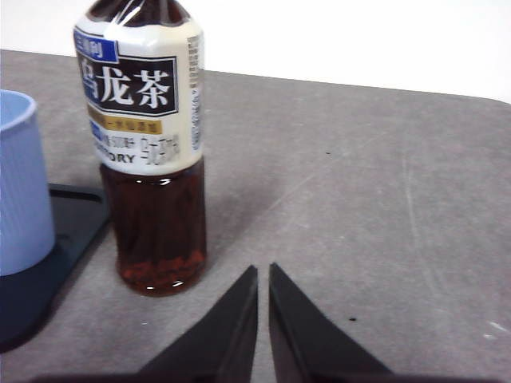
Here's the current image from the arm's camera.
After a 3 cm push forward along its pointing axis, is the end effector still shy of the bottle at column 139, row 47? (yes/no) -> Yes
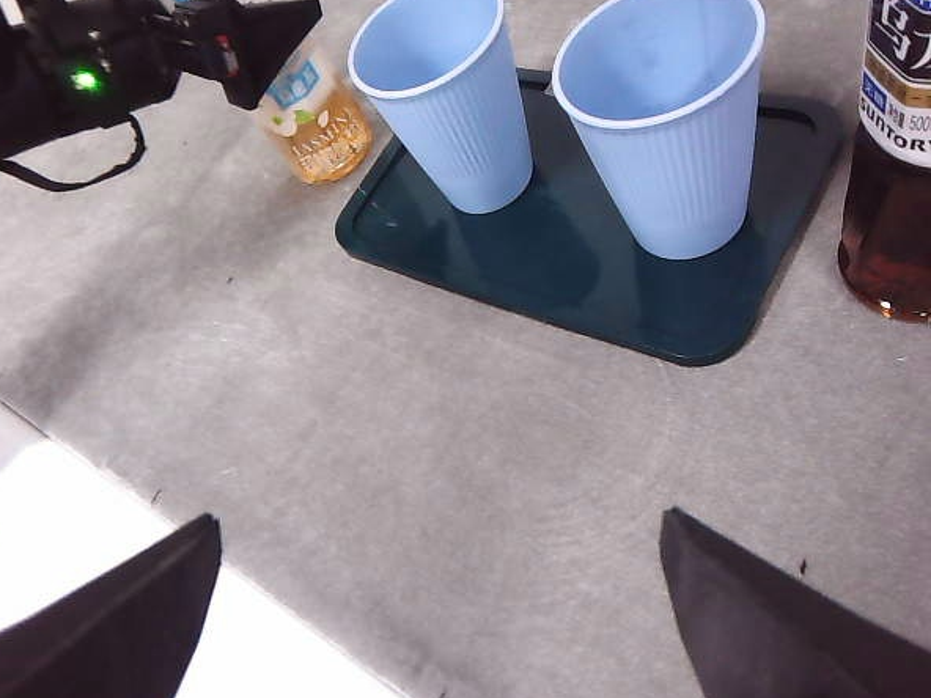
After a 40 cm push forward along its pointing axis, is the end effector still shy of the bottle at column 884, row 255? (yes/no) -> No
